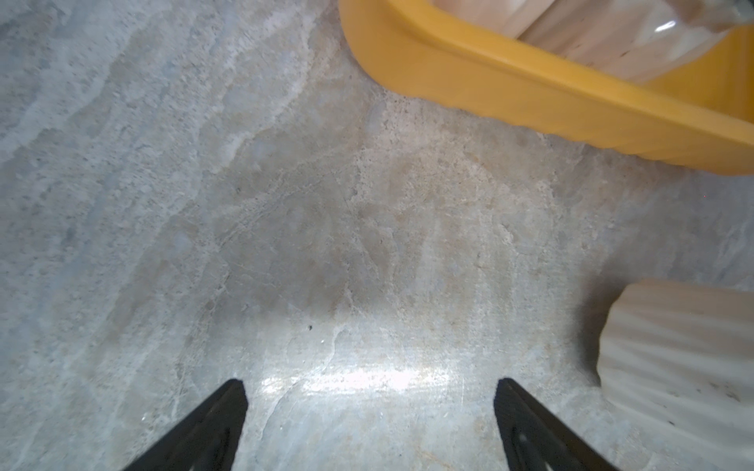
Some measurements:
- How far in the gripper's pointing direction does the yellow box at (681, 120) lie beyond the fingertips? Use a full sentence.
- The axial distance from the jaws to the yellow box at (681, 120) is 53 millimeters.
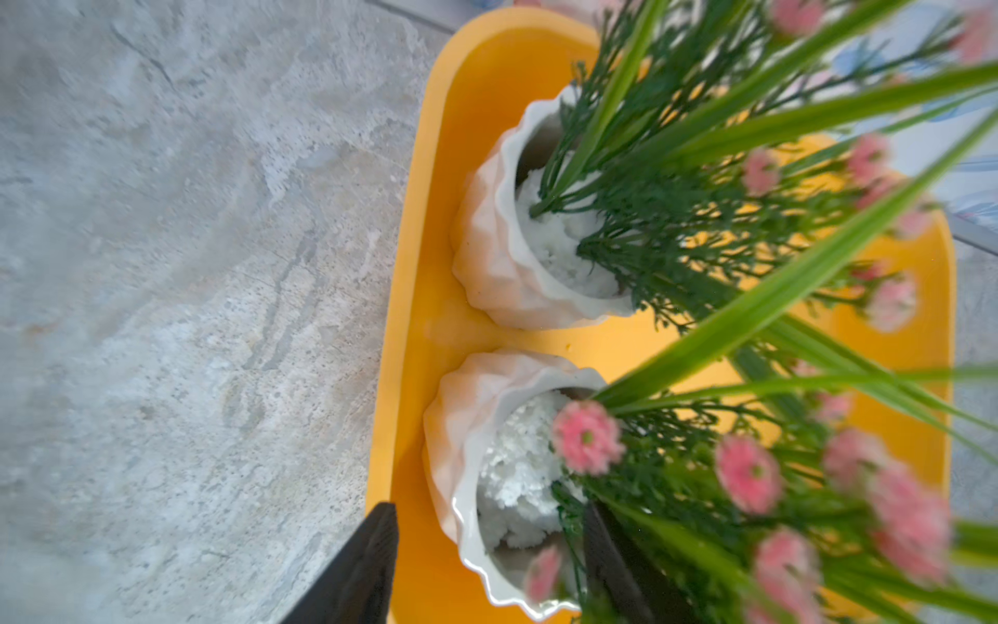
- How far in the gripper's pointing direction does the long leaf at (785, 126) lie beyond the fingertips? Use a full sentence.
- The axial distance from the jaws to the long leaf at (785, 126) is 23 millimeters.
